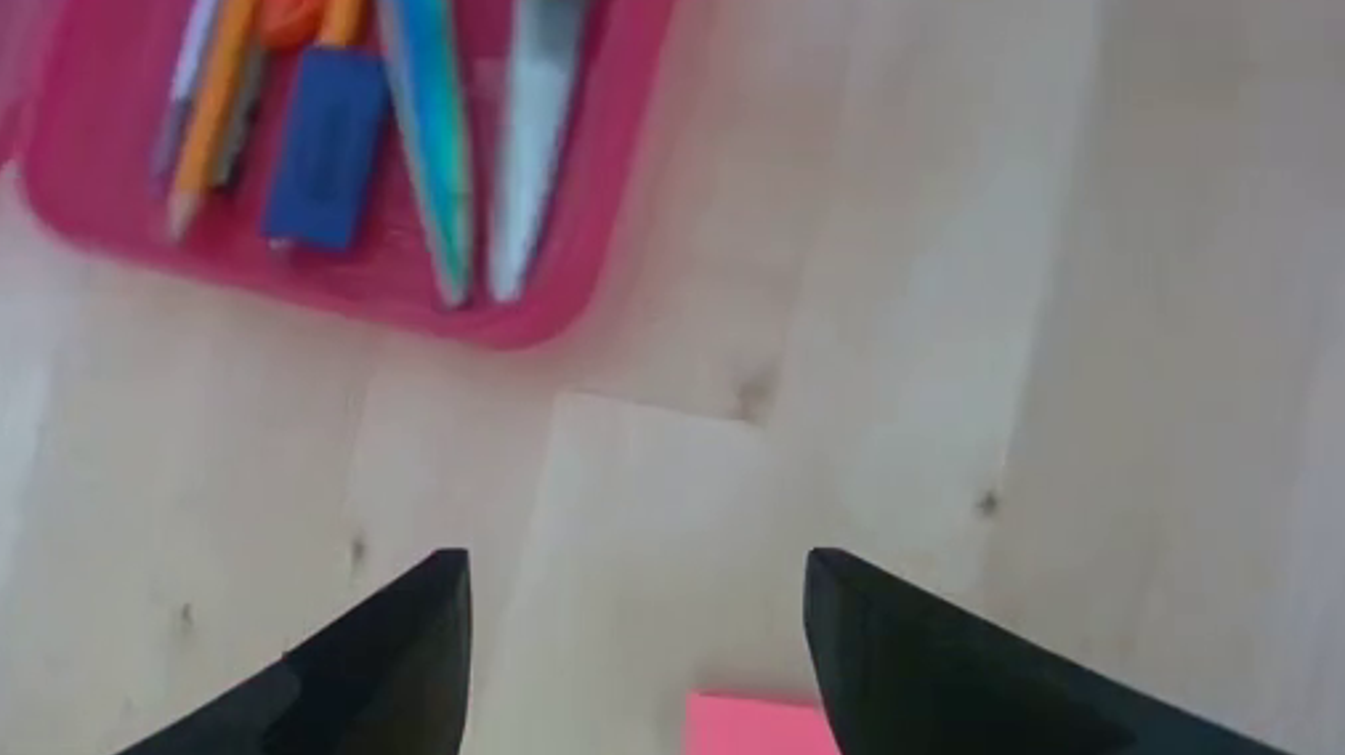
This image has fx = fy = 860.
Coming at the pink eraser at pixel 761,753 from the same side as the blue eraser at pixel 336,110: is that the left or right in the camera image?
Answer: Left
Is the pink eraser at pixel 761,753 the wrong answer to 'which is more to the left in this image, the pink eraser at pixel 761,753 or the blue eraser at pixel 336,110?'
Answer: Yes
